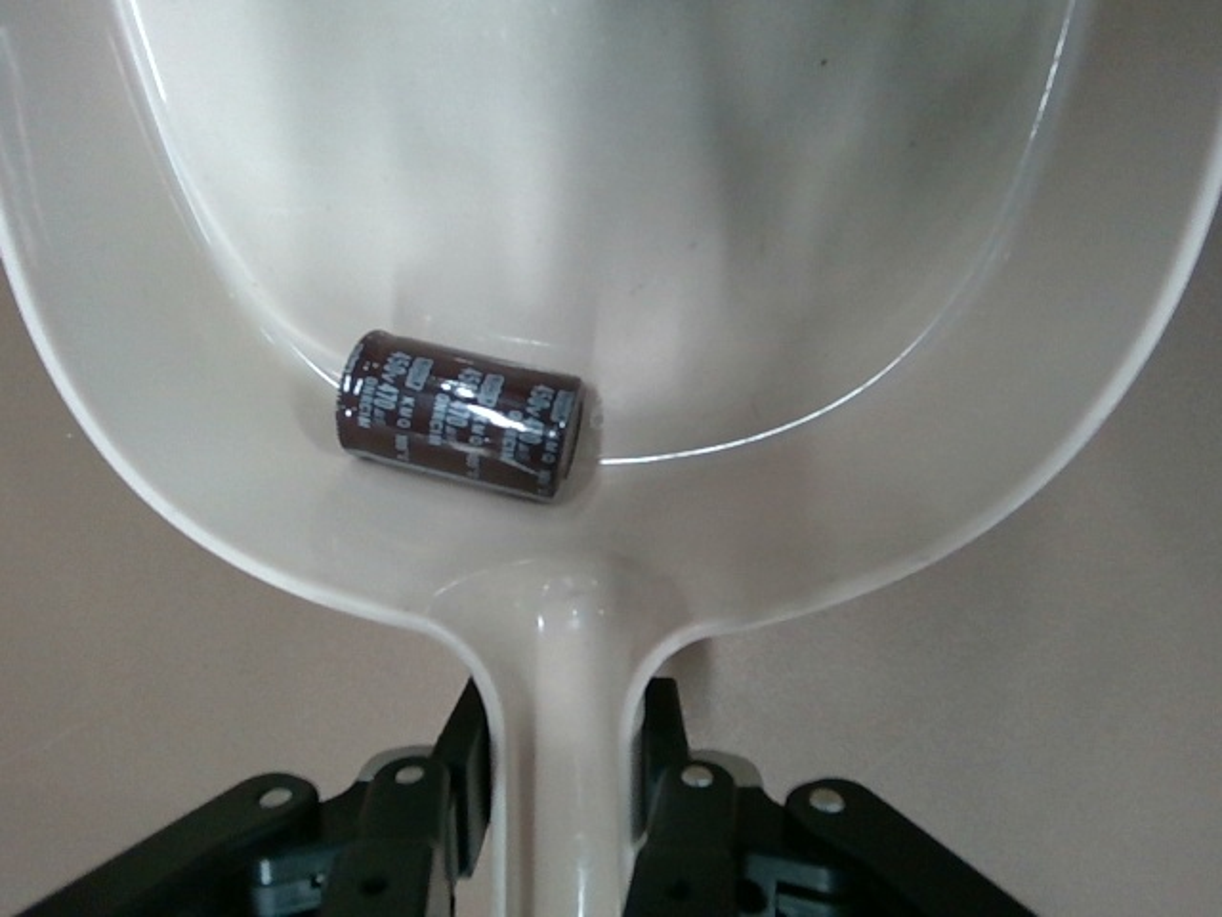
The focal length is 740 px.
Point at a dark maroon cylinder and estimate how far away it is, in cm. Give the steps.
Location: (472, 419)
Endpoints: (341, 387), (575, 442)
Apparent span = sqrt((575 - 341)^2 + (442 - 387)^2) = 240 px
Real span: about 5.5 cm
Depth = focal length * real span / apparent span = 740 * 5.5 / 240 = 17.0 cm
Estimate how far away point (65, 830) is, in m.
0.252
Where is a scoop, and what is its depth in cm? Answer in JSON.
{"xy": [860, 256], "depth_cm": 17.0}
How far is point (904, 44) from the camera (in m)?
0.156
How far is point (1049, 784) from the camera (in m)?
0.206
